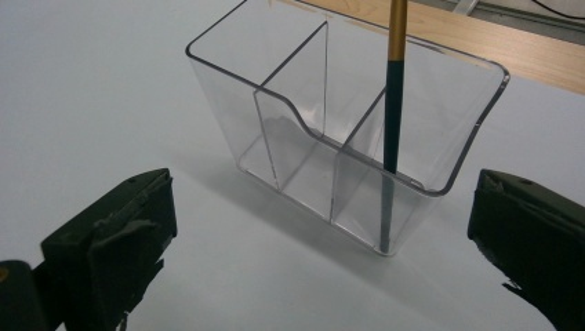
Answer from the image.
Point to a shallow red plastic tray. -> No shallow red plastic tray in view, so I can't say.
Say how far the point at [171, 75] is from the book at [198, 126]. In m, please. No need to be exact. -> No book in view, so I can't say.
